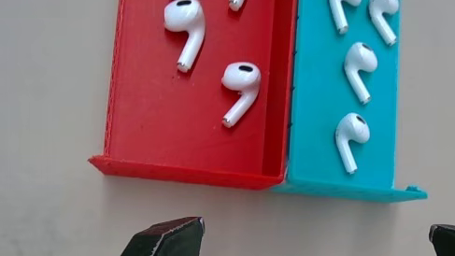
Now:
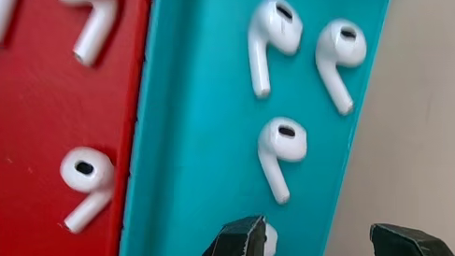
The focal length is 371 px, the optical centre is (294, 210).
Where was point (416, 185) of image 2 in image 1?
[439, 95]
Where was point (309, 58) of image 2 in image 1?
[365, 10]
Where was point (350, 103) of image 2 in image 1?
[394, 37]
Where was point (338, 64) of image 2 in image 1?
[384, 11]
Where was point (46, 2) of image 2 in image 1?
out of view
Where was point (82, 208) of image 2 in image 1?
[236, 105]
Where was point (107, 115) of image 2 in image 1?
[246, 43]
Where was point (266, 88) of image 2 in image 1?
[346, 25]
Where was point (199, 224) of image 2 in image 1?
[312, 121]
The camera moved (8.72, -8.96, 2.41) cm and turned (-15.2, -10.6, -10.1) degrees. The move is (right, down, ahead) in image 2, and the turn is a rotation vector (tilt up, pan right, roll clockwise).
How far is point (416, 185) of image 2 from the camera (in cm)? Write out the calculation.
In image 1: (439, 95)
Lens distortion: small
Without the rotation = (439, 95) rotated by (15.2, 10.6, 10.1) degrees = (585, -3)
Disparity in y = -3 - 185 = -188 px
Pixels from centre = -3 - 210 = -213 px
Depth = (focal length * move down - pixels from centre * move ahead) / disparity = (371 * (-8.96) - (-213) * 2.41) / (-188) = (-3324.16 - (-513.33)) / (-188) = -2810.83 / (-188) = 15.0 cm
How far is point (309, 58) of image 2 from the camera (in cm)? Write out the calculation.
In image 1: (365, 10)
Lens distortion: small
Without the rotation = (365, 10) rotated by (15.2, 10.6, 10.1) degrees = (520, -136)
Disparity in x = 520 - 309 = 211 px
Pixels from centre = 520 - 294 = 226 px
Depth = (focal length * move right - pixels from centre * move ahead) / disparity = (371 * 8.72 - 226 * 2.41) / 211 = (3235.12 - 544.66) / 211 = 2690.46 / 211 = 12.8 cm
